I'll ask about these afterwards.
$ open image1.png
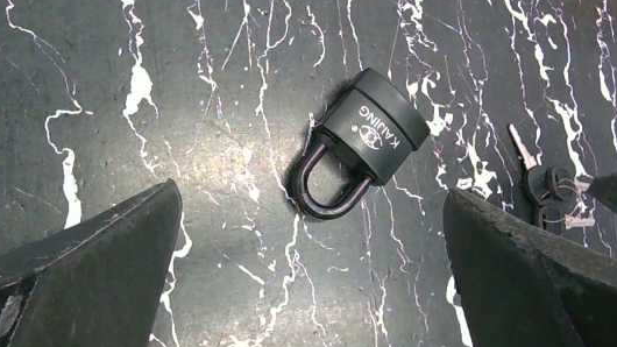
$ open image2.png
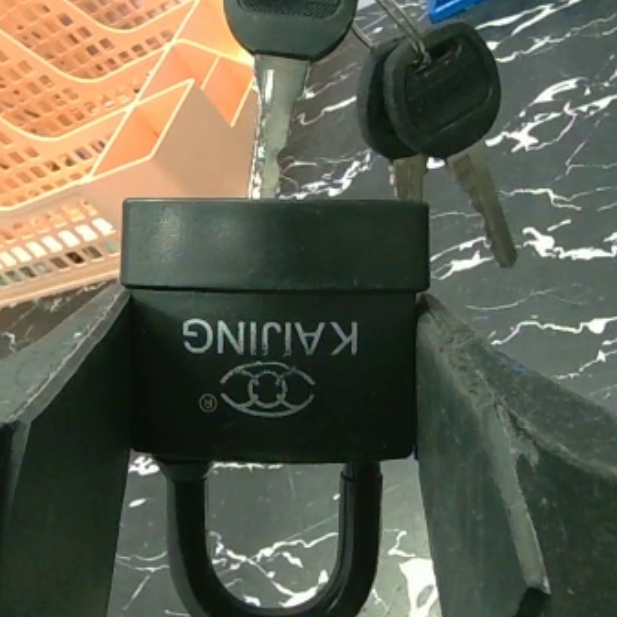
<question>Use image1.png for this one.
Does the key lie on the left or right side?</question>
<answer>right</answer>
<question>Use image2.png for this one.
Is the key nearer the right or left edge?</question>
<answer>right</answer>
